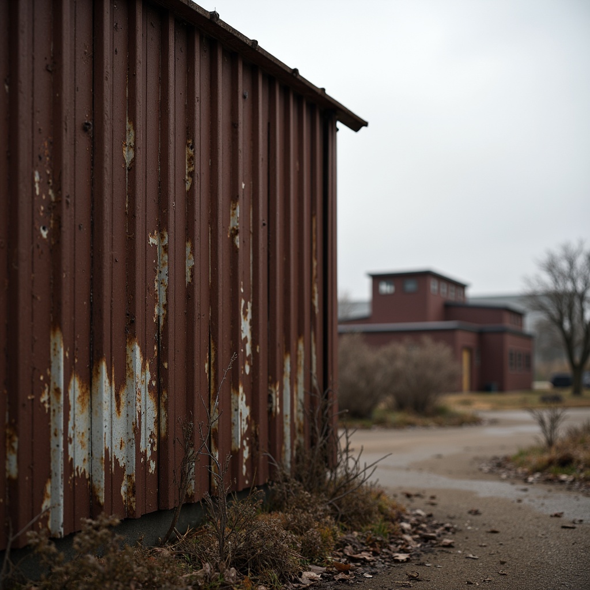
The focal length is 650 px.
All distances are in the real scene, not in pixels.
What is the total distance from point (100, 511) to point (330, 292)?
3.56 m

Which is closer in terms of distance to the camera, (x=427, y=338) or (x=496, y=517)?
(x=496, y=517)

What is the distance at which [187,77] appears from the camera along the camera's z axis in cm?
477

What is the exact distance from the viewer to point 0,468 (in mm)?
3309

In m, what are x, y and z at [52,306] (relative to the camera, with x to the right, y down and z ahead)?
(-1.35, 0.07, 3.60)

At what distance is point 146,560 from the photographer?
366 cm

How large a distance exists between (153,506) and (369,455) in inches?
269

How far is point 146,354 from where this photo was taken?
13.9 ft

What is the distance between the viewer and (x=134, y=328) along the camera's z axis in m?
4.13

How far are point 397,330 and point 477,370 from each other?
19.4 ft

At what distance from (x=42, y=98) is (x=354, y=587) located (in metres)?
3.54

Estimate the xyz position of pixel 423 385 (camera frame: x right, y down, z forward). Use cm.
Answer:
(351, 246, 1767)

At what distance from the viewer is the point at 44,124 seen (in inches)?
141

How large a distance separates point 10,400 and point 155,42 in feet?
8.50

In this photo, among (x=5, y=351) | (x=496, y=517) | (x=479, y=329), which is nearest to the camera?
(x=5, y=351)

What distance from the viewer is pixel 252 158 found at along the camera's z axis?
5578 millimetres

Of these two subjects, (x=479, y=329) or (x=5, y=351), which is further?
(x=479, y=329)

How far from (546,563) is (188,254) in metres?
3.48

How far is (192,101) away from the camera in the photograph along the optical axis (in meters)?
4.74

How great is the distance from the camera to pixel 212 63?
198 inches

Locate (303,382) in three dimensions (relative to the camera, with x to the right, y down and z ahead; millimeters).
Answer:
(85, 841, 6203)

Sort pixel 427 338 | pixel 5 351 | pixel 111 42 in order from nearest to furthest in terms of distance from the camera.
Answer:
pixel 5 351
pixel 111 42
pixel 427 338
